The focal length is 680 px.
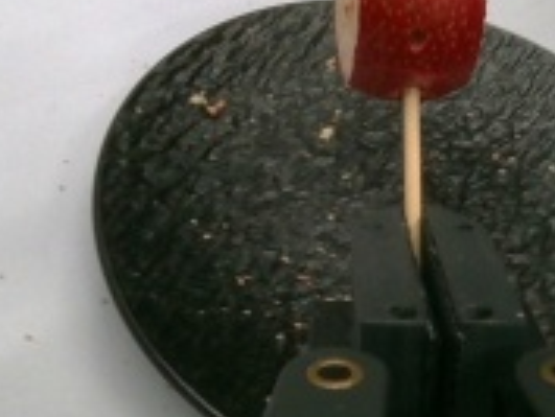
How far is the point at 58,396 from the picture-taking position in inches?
7.56

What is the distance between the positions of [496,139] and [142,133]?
0.439 feet

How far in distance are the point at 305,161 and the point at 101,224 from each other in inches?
3.02

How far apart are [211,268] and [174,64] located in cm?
8.6

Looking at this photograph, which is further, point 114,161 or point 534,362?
point 114,161

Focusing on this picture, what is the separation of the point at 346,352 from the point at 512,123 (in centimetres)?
21.6

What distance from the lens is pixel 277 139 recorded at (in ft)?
0.810

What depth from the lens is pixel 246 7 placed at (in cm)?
31.5

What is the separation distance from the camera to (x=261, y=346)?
0.190m

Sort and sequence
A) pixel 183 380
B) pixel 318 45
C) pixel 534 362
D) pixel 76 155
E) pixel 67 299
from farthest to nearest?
pixel 318 45, pixel 76 155, pixel 67 299, pixel 183 380, pixel 534 362

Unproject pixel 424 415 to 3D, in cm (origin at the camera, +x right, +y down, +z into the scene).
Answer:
(1.8, 2.5, 7.9)

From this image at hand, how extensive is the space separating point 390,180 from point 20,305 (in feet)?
0.419

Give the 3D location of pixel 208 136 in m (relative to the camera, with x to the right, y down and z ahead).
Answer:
(-0.023, -0.025, 0.240)

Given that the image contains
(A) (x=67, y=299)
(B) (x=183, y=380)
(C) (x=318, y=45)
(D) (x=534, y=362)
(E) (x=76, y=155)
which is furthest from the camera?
(C) (x=318, y=45)

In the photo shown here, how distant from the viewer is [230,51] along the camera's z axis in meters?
0.263

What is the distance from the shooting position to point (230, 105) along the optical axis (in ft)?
0.822

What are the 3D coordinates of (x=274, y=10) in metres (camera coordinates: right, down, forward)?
(-0.001, -0.080, 0.279)

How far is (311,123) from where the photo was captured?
25.4 cm

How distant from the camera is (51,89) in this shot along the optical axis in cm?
26.9

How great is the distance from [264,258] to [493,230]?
3.25 inches

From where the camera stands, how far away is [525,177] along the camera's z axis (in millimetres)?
250

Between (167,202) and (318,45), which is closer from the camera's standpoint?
(167,202)
